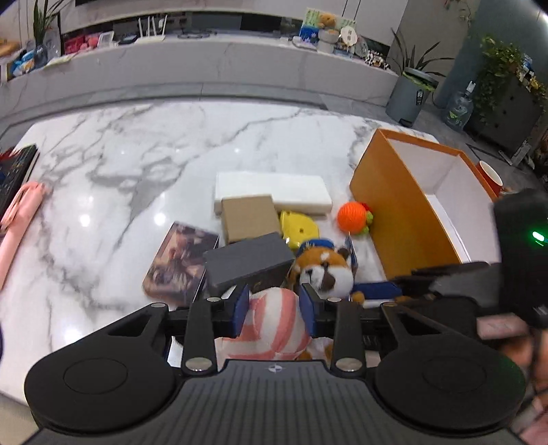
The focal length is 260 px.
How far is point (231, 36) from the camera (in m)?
1.374
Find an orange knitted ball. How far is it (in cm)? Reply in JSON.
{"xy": [352, 214], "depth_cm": 31.6}
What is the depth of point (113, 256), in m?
0.262
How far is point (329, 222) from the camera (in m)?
0.347
